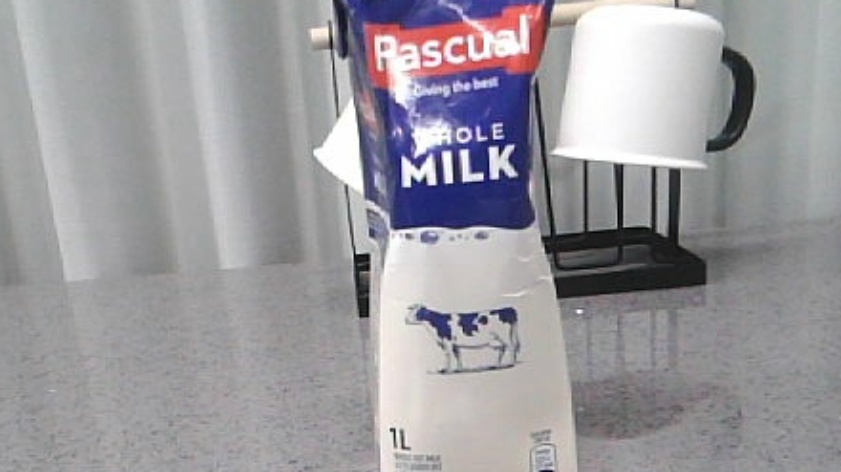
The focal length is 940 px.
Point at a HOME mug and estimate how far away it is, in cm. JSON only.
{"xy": [641, 77], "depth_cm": 54.2}
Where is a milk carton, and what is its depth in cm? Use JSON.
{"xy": [476, 429], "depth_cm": 33.9}
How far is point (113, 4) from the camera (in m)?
0.73
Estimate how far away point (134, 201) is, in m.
0.78
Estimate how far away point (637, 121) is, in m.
0.55
